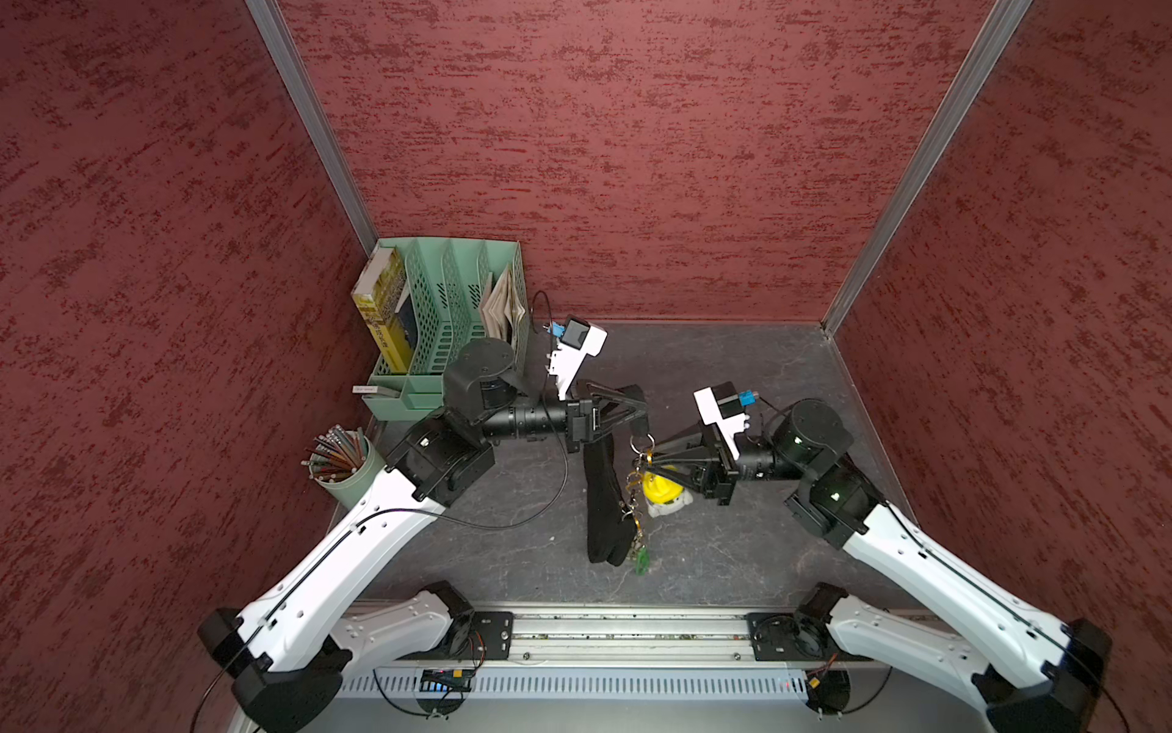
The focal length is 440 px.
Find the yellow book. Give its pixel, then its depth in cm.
(375, 295), 92.2 cm
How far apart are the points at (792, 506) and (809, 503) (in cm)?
2.4
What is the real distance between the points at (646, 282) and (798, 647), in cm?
83.5
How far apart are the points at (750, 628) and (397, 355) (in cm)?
91.8
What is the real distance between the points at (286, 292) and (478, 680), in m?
0.74
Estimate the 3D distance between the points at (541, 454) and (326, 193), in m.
0.70
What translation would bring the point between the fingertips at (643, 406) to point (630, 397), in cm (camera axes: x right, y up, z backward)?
-1.7, 1.1, 1.1
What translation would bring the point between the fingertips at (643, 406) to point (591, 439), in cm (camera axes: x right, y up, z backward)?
-6.3, -3.7, 2.3
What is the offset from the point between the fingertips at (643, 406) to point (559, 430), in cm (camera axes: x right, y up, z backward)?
-10.0, -2.4, 3.7
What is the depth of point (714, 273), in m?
1.14
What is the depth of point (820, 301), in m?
1.22
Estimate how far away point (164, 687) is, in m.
0.58
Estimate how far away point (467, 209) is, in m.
1.00
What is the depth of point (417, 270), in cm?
104.7
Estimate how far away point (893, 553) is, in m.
0.47
